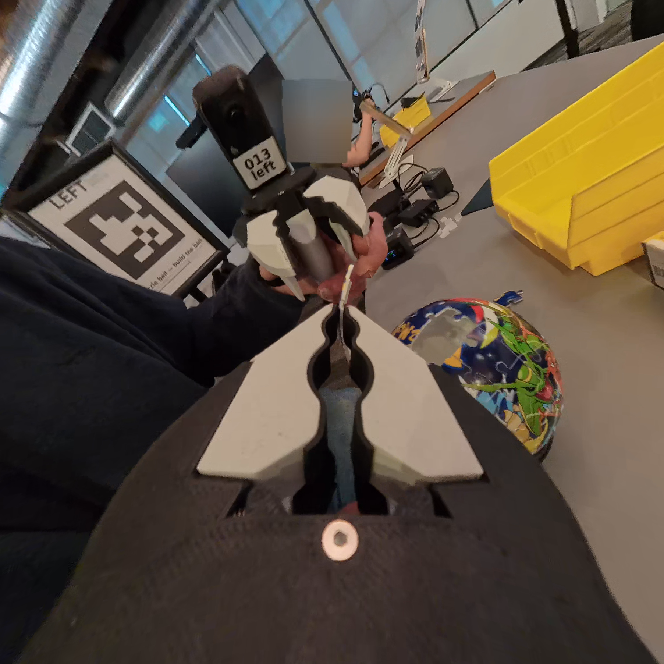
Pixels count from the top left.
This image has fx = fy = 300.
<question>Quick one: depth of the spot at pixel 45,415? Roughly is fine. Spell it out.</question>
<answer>Twenty-three centimetres.</answer>
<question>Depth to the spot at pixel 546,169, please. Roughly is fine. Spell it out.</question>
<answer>Forty centimetres.</answer>
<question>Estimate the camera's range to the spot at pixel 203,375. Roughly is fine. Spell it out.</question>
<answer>Forty-five centimetres.</answer>
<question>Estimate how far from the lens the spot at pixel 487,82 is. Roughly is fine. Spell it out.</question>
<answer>One hundred thirty-eight centimetres.</answer>
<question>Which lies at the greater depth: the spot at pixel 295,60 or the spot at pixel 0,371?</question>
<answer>The spot at pixel 295,60.</answer>
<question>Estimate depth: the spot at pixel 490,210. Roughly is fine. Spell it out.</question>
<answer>Fifty-five centimetres.</answer>
